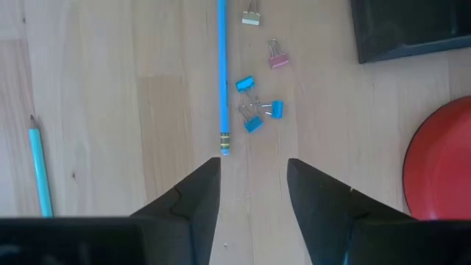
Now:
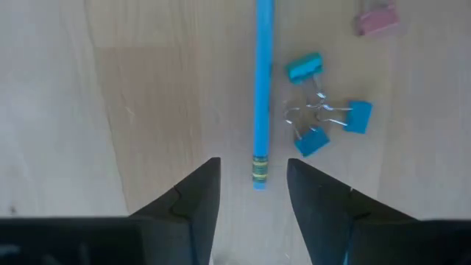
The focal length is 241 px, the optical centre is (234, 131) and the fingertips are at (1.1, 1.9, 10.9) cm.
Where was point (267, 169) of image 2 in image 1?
[229, 140]
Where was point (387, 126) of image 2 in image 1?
[295, 115]
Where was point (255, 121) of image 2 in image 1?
[220, 112]
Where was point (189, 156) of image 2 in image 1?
[184, 136]
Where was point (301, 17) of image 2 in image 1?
[241, 59]
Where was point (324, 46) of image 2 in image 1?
[254, 73]
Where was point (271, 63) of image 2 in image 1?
[227, 81]
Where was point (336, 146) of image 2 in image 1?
[268, 126]
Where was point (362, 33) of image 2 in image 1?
[272, 66]
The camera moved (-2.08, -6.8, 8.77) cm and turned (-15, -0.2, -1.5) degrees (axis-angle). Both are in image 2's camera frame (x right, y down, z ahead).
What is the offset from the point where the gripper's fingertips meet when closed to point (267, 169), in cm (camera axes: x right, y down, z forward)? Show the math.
Same point in image 1: (229, 140)
Lens distortion: small
Corrected for the turn = (229, 140) rotated by (15, 0.2, 1.5) degrees = (230, 76)
Disparity in y = 76 - 169 = -93 px
Pixels from centre = 76 - 131 = -55 px
Depth = (focal length × move down - pixels from centre × move ahead) / disparity = (241 × (-6.8) - (-55) × 8.77) / (-93) = (-1638.8 - (-482.35)) / (-93) = -1156.45 / (-93) = 12.4 cm
Right of the camera = (x - centre x) × depth / focal length = (267 - 234) × 12.4 / 241 = 1.7 cm
Down from the camera = (y - centre y) × depth / focal length = (169 - 131) × 12.4 / 241 = 2.0 cm
From the fingertips = (right, down, depth) - fingertips = (1.7, 2.0, 12.4) - (1.1, 1.9, 10.9) = (0.6, 0.1, 1.5) cm
Is that point where the fingertips would close? maybe
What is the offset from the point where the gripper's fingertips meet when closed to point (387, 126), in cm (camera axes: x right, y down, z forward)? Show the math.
Same point in image 1: (295, 115)
Lens distortion: small
Corrected for the turn = (295, 115) rotated by (15, 0.2, 1.5) degrees = (300, 51)
Disparity in x = 300 - 387 = -87 px
Pixels from centre = 300 - 234 = 66 px
Depth = (focal length × move right - pixels from centre × move ahead) / disparity = (241 × (-2.08) - 66 × 8.77) / (-87) = (-501.28 - 578.82) / (-87) = -1080.1 / (-87) = 12.4 cm
Right of the camera = (x - centre x) × depth / focal length = (387 - 234) × 12.4 / 241 = 7.9 cm
Down from the camera = (y - centre y) × depth / focal length = (126 - 131) × 12.4 / 241 = -0.3 cm
From the fingertips = (right, down, depth) - fingertips = (7.9, -0.3, 12.4) - (1.1, 1.9, 10.9) = (6.8, -2.2, 1.5) cm
Is that point where the fingertips would close? no
